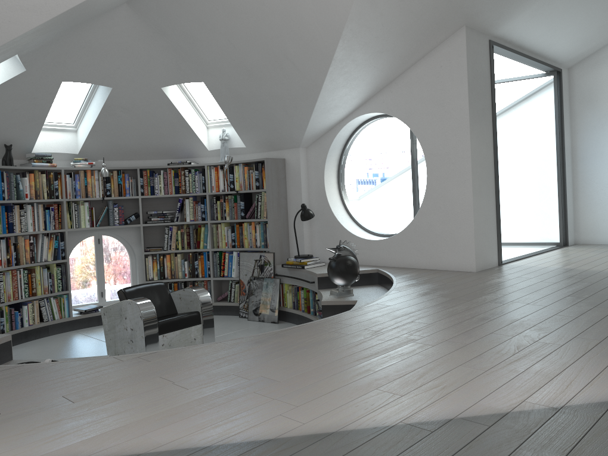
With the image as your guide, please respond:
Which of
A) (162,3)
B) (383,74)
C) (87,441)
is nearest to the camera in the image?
(87,441)

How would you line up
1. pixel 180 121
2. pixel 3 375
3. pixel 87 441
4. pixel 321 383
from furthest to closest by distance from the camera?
pixel 180 121 → pixel 3 375 → pixel 321 383 → pixel 87 441

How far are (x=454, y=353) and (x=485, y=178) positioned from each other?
322cm

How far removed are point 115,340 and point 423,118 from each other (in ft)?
12.6

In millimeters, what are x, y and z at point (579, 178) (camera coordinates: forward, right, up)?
(7343, 3834, 690)

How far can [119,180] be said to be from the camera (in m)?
6.99

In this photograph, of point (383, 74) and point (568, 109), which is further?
point (568, 109)

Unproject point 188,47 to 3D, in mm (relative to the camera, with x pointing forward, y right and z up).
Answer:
(5564, -1233, 1914)

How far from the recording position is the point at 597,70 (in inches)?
278

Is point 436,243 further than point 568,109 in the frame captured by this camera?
No

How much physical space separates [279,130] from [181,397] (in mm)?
4651

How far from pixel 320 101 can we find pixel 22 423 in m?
4.37

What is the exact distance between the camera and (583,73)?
23.6 ft

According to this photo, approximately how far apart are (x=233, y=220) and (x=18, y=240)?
2542 mm

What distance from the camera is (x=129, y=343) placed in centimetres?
494

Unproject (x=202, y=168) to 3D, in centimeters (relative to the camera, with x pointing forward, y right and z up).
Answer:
(714, -137, 80)

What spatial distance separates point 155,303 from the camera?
5.42m

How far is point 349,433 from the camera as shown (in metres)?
1.83

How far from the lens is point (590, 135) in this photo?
23.6 ft

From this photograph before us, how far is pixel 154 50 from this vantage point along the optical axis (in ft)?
18.9

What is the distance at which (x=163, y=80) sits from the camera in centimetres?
614

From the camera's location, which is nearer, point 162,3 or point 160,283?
point 162,3

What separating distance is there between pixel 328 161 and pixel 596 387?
15.8 feet
